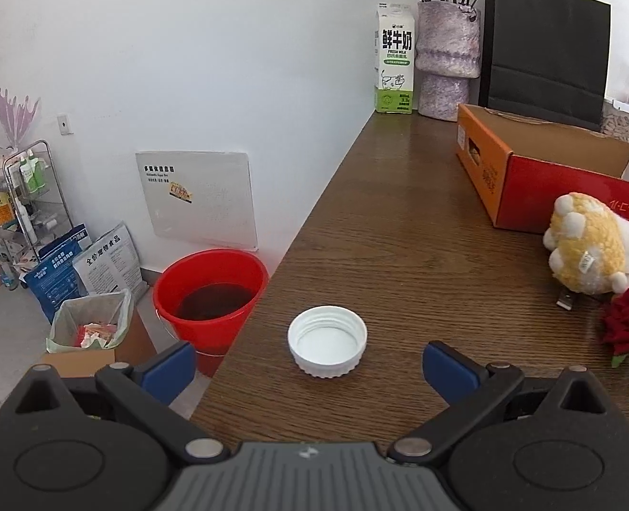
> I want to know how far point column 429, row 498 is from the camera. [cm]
4.5
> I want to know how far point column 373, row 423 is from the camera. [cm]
15.5
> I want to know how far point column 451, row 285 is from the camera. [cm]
23.6
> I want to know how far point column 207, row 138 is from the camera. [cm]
94.4
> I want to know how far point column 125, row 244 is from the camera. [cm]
124.8
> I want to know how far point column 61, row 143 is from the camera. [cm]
110.9
